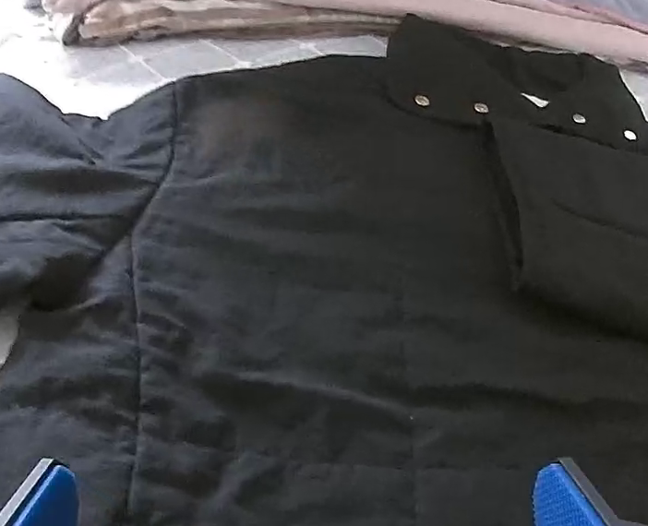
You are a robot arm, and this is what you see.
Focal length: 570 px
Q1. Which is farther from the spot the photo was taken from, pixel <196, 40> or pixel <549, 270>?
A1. pixel <196, 40>

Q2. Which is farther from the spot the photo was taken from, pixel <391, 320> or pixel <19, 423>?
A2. pixel <391, 320>

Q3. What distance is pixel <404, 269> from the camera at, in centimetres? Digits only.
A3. 30.2

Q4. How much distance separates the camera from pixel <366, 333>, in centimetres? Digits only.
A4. 26.8

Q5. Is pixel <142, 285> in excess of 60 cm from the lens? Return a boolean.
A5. false

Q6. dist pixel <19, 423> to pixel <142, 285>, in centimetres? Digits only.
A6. 8.5

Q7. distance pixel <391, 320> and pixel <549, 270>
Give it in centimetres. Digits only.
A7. 10.5

